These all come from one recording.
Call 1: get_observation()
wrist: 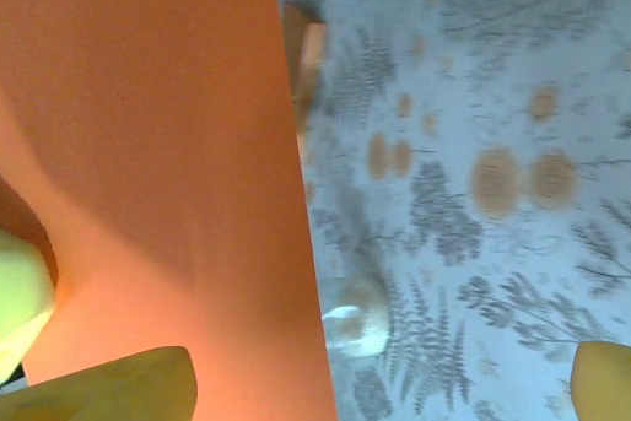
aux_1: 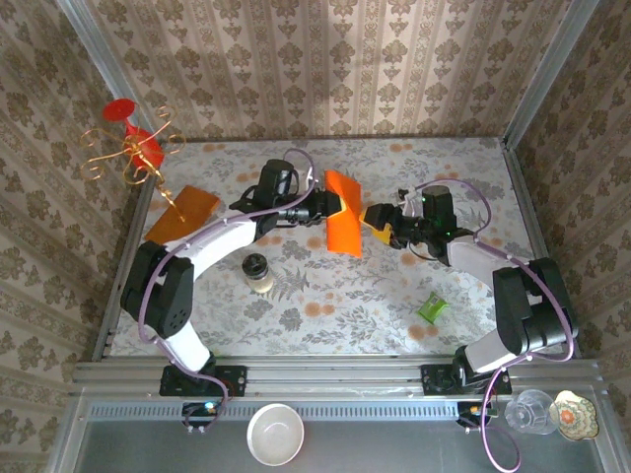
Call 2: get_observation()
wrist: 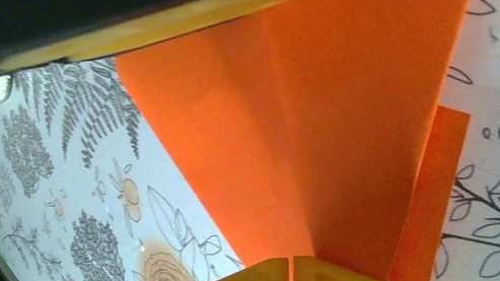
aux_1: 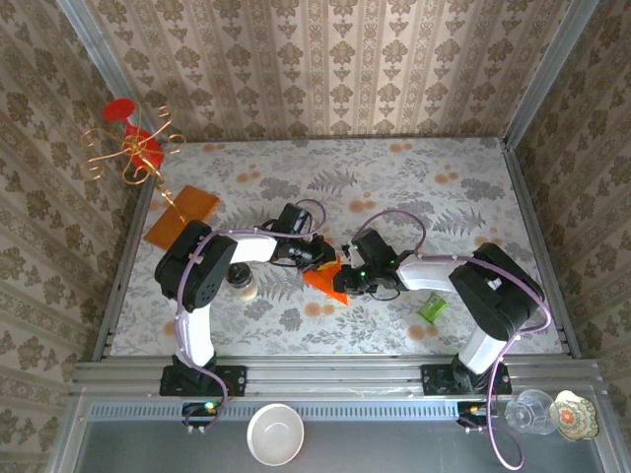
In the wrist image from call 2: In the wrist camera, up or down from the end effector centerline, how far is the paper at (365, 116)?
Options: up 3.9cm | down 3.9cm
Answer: up 3.9cm
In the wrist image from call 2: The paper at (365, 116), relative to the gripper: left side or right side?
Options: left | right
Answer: right
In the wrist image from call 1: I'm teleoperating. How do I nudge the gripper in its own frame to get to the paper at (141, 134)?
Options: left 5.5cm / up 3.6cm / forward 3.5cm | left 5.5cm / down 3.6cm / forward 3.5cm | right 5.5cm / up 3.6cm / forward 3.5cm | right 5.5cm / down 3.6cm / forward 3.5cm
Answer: left 5.5cm / up 3.6cm / forward 3.5cm
